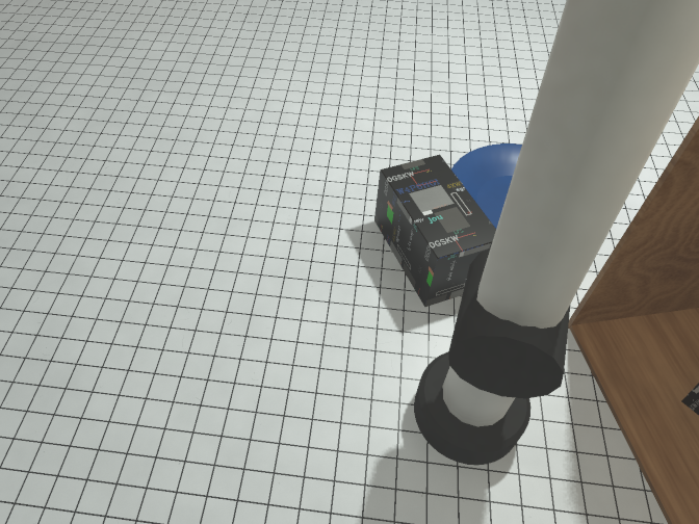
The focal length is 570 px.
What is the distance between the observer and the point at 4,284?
20.89 inches

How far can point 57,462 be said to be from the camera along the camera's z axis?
0.430m

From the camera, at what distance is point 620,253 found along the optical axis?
17.54 inches

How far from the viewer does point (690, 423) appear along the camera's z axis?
1.546 ft

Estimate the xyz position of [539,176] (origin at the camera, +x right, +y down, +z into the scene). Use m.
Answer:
(0.082, -0.037, 0.251)

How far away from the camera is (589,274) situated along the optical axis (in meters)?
0.570

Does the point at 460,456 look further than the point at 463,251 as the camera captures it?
No

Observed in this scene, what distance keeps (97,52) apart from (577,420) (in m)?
0.752

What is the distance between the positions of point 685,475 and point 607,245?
233 mm

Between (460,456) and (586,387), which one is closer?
(460,456)

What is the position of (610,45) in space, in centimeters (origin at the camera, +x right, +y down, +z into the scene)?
(8.8, -7.3, 19.7)

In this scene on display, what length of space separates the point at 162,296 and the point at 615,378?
0.408m

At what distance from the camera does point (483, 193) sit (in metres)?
0.629

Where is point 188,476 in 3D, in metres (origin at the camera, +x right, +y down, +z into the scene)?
(-0.123, 0.164, 0.428)

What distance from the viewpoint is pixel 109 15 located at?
0.846 meters

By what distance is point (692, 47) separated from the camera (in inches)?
7.67

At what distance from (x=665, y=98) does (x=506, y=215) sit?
0.092 metres

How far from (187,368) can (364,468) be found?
17.1 cm

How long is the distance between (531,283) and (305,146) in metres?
0.432

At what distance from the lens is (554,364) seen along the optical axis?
322mm
